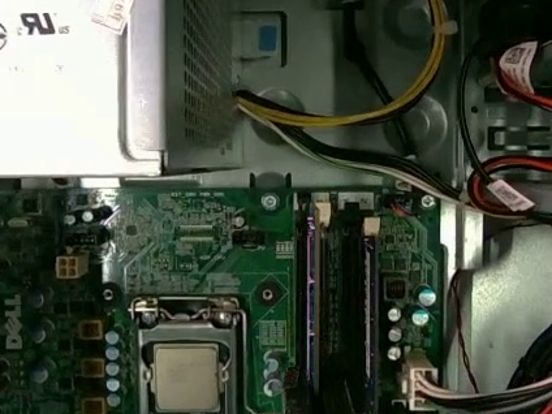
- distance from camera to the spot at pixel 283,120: 21.7 centimeters
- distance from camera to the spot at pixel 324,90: 24.4 centimeters
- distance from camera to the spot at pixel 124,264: 24.4 centimeters
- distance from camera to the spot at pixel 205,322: 23.9 centimeters
